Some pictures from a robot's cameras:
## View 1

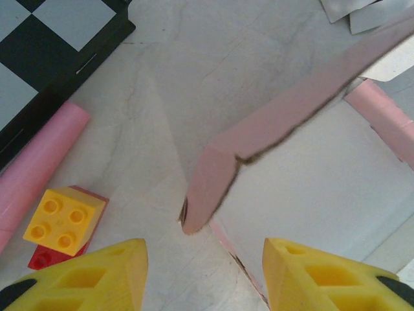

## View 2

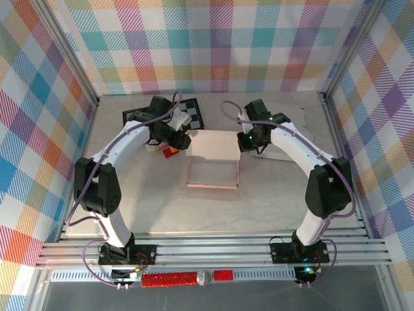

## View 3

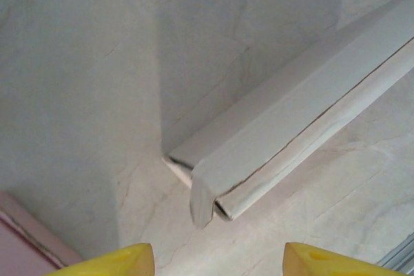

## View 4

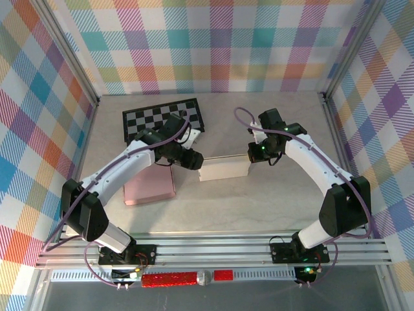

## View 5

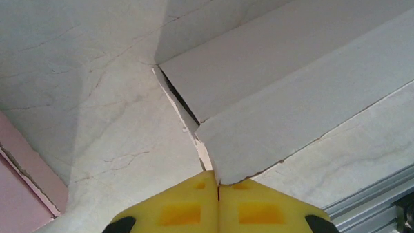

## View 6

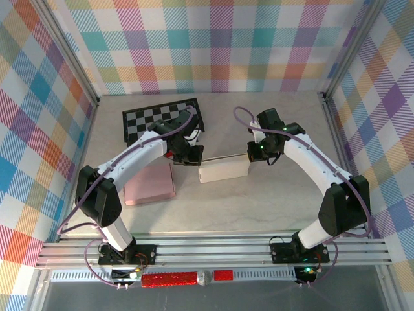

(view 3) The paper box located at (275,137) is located 5.6 cm from the end effector's fingertips.
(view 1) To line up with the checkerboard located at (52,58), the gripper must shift left.
